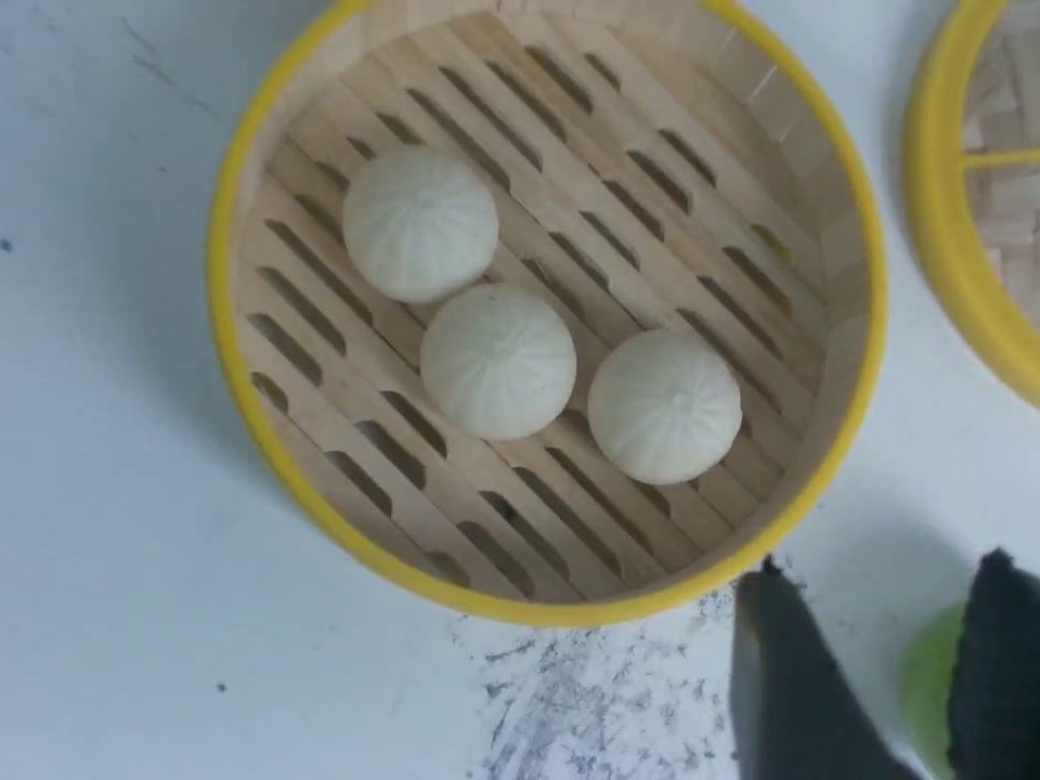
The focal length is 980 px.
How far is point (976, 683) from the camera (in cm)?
10.4
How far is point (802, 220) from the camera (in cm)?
33.9
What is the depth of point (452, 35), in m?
0.331
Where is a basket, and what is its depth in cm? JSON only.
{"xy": [634, 115], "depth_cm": 34.8}
